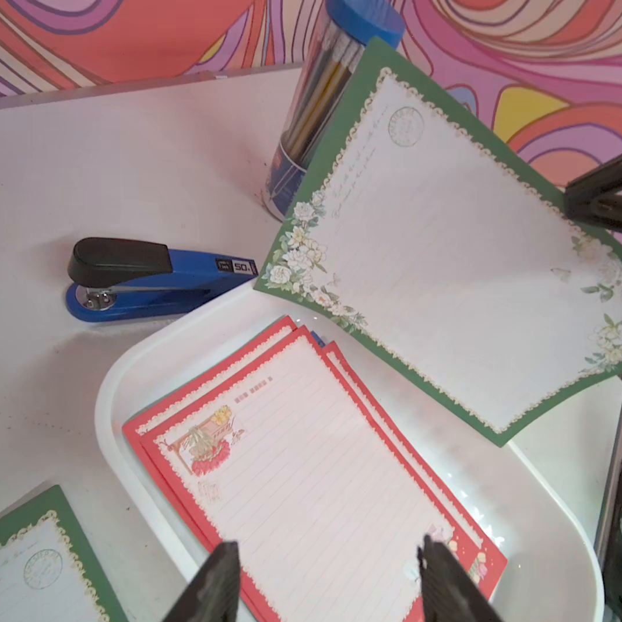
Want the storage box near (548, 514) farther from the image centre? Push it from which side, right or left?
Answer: Left.
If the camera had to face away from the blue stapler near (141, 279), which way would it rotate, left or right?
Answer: Right.
